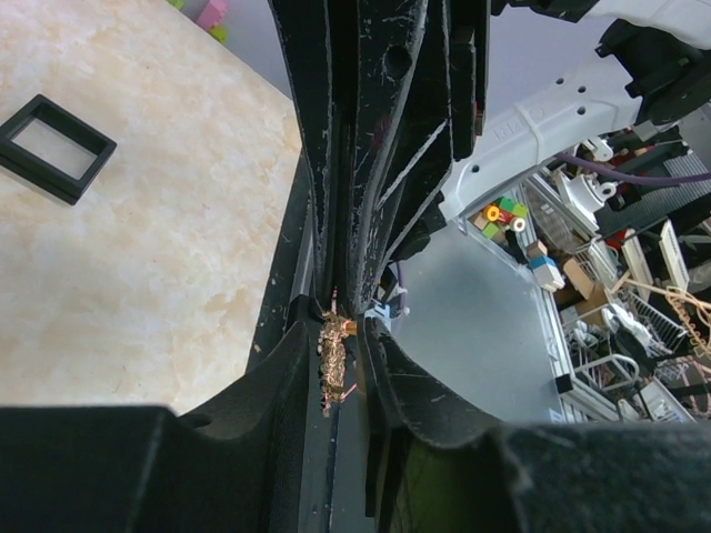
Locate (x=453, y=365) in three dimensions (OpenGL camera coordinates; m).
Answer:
(0.127, -0.129, -0.628)

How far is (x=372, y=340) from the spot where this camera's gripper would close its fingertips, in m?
0.019

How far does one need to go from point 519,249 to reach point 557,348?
202 millimetres

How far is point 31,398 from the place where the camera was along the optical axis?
288 mm

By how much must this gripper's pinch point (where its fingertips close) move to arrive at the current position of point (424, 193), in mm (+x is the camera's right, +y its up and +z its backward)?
(33, 48, -40)

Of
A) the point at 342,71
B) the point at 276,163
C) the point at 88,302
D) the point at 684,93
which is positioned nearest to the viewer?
the point at 342,71

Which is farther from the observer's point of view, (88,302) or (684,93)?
(684,93)

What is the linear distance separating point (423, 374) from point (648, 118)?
1.433 ft

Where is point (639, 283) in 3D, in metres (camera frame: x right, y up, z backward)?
(1.932, -0.117, -3.323)

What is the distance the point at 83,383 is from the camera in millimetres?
314

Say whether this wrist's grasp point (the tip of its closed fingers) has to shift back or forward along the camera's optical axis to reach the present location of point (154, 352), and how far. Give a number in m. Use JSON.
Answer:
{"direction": "forward", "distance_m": 0.210}

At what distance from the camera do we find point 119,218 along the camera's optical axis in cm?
39.6

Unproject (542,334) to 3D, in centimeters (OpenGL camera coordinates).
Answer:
(33.9, -12.4, -88.2)

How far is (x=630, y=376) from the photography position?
2.611m

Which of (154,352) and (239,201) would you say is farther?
(239,201)

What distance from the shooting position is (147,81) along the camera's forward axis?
0.501 m

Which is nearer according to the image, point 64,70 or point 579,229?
point 64,70

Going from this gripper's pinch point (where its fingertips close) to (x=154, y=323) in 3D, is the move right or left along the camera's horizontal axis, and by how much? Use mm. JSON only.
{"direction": "left", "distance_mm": 152}

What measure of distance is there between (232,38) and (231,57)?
8.4 cm

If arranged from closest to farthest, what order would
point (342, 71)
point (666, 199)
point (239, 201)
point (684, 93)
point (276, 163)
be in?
point (342, 71) → point (684, 93) → point (239, 201) → point (276, 163) → point (666, 199)

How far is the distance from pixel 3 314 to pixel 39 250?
0.056m

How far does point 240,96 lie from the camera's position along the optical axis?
23.83 inches

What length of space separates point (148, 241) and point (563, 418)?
678 mm

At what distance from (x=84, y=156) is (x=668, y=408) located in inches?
114.33

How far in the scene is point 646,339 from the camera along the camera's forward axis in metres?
2.930

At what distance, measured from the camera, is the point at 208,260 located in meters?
0.440

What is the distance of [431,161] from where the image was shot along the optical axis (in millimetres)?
192
